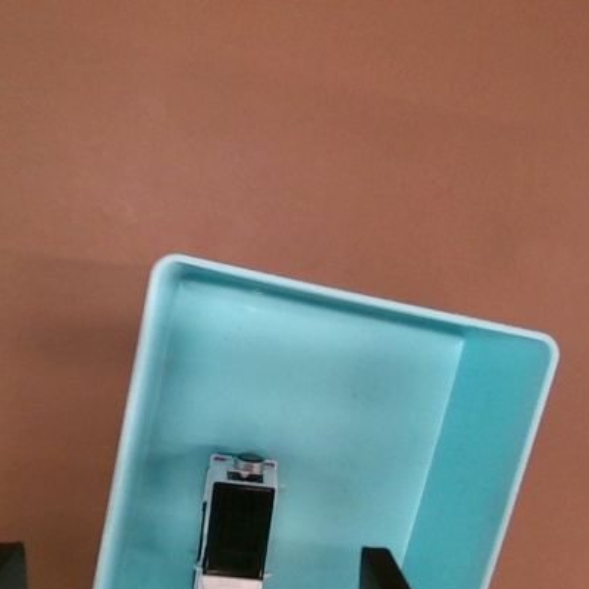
The bin at (489, 486) — how far ahead of the fingertips along the approach axis? Roughly is fine. Say it as you would aloud. Twenty centimetres.
Tell me the sideways offset of the bin at (489, 486) relative to the end effector. Roughly is fine. Say it as you would aloud. Eighteen centimetres to the right.
Going 10 centimetres along the direction the fingers point: short of the jeep at (235, 536) still? (Y/N) Y.
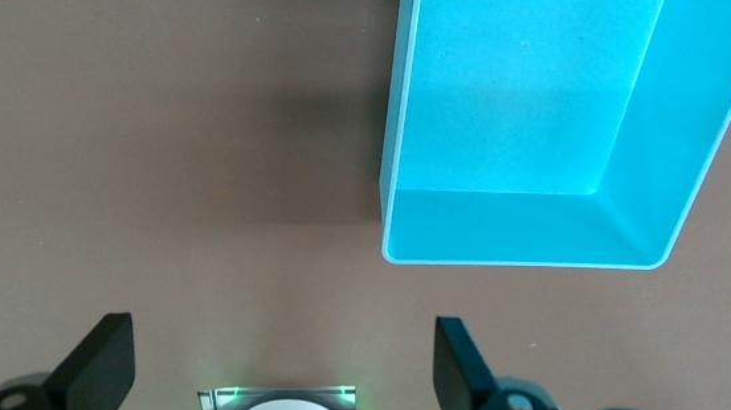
The bin at (405, 89) — how far ahead of the fingertips along the approach axis? Roughly is fine. Say it as you would aloud. Twenty-one centimetres.
Tell me the sideways offset of the bin at (405, 89) relative to the end effector. Roughly is fine. Say it as you would aloud. Seven centimetres to the right.
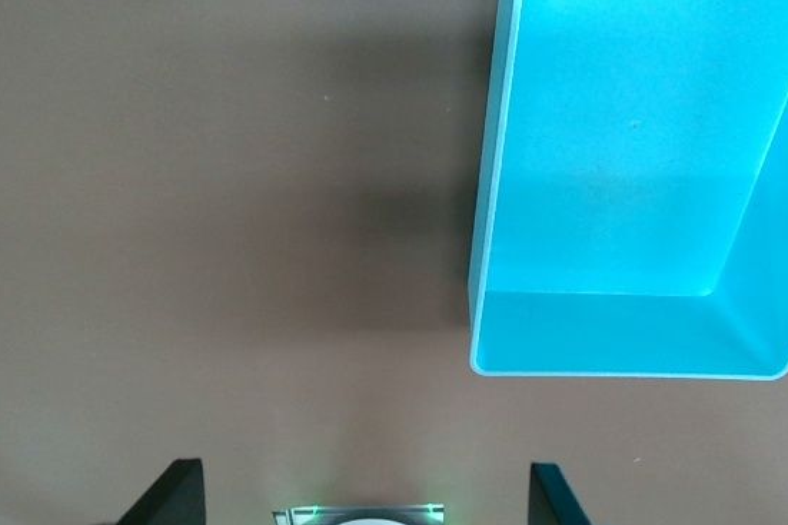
The turquoise bin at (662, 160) — how far ahead of the fingertips along the approach axis? Roughly is fine. Say it as you would aloud. Twenty-seven centimetres.
Tell me the sideways offset of the turquoise bin relative to the end effector. Roughly is fine. Say it as you would aloud. Twenty-one centimetres to the right.
